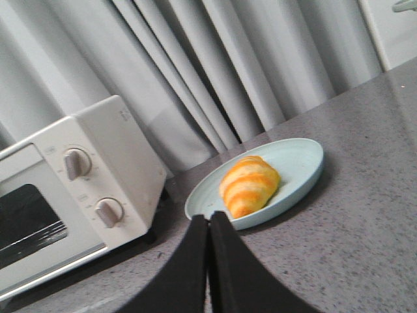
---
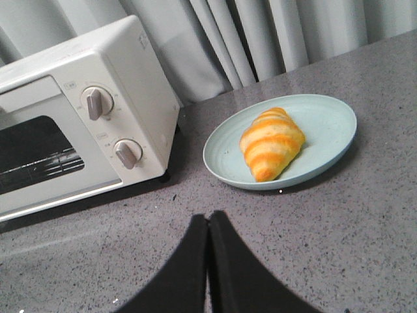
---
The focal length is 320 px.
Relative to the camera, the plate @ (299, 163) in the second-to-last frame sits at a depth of 17.5 inches.
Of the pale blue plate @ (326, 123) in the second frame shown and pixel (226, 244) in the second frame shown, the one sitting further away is the pale blue plate @ (326, 123) in the second frame shown.
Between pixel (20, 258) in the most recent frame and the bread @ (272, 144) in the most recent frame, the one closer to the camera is the bread @ (272, 144) in the most recent frame.
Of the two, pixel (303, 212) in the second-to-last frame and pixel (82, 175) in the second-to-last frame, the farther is pixel (82, 175) in the second-to-last frame.
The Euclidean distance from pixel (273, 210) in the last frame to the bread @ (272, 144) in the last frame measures 3.1 inches.
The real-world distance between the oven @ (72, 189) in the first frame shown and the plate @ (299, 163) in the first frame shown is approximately 11.9 inches.
